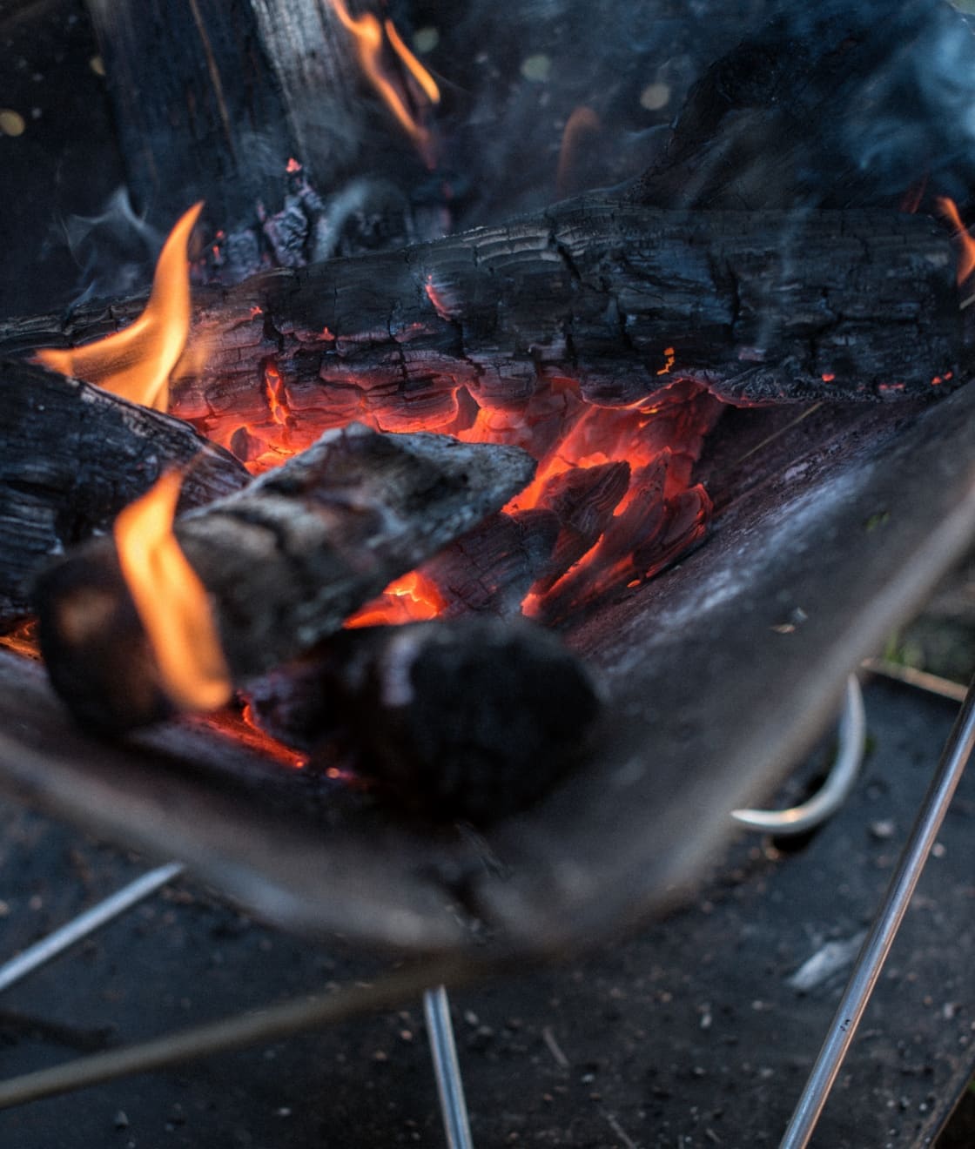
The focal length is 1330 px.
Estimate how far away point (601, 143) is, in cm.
89.4
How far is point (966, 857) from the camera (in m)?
0.990
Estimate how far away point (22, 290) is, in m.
0.890
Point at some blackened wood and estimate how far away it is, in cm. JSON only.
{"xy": [580, 314], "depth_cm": 69.0}
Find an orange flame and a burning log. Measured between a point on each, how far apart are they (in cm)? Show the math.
Orange flame: pixel (171, 600), depth ≈ 50.0 cm
Burning log: pixel (269, 563), depth ≈ 51.9 cm
Difference across the image ≈ 3.6 cm
Depth difference = 51.9 - 50.0 = 1.9 cm
Distance = sqrt(difference across the image^2 + depth difference^2) = sqrt(3.6^2 + 1.9^2) = 4.1 cm
